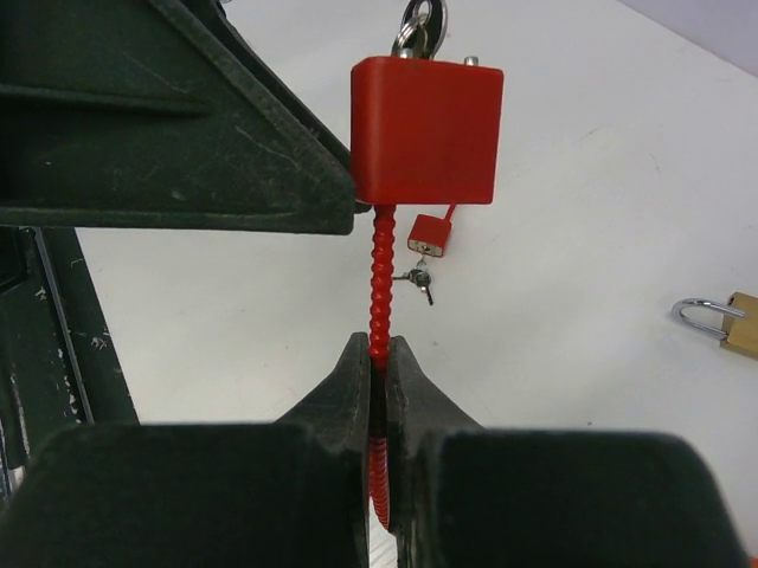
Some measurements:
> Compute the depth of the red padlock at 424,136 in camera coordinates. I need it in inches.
Roughly 3.9 inches.
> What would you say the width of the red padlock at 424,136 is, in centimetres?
Roughly 3.3 centimetres.
